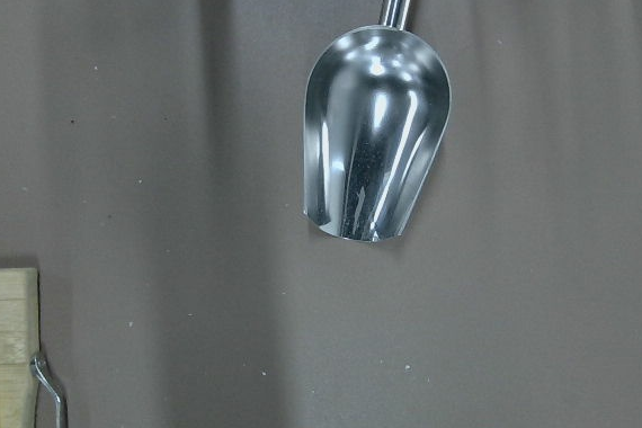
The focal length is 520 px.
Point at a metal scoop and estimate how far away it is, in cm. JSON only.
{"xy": [379, 86], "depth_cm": 34.3}
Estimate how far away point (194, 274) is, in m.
0.379
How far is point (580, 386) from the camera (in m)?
0.370
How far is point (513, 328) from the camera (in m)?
0.372
